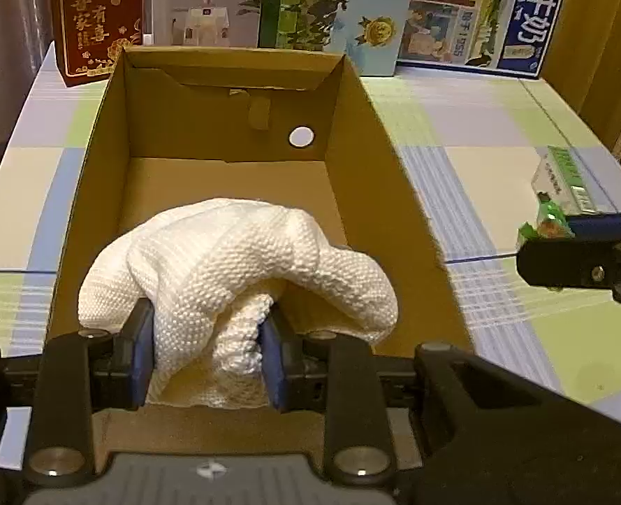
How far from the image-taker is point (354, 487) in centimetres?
6.3

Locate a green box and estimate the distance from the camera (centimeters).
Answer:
(566, 175), 51.6 centimeters

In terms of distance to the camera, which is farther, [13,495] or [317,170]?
[317,170]

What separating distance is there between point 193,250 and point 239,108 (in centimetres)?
37.5

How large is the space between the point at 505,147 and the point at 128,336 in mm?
618

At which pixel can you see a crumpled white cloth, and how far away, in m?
(245, 259), 0.134 m

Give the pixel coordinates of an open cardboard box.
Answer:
(364, 133)

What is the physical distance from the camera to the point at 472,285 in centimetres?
47.1

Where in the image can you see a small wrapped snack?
(547, 224)

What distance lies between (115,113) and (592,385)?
48.4 centimetres

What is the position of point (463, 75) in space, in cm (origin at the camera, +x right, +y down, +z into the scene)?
(24.6, -26.4, 75.5)

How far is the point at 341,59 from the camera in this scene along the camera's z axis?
0.461 meters

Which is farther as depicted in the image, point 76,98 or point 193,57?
point 76,98

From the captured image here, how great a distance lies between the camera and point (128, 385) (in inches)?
3.95

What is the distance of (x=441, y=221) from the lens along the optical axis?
20.62 inches

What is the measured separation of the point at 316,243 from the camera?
0.144 m

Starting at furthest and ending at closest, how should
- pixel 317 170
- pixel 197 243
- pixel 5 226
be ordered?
pixel 317 170
pixel 5 226
pixel 197 243

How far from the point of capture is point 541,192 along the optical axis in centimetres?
56.4

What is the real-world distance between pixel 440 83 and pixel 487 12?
136mm

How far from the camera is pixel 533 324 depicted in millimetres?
449

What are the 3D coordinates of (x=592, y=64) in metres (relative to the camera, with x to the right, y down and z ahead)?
(0.621, -0.365, 0.944)
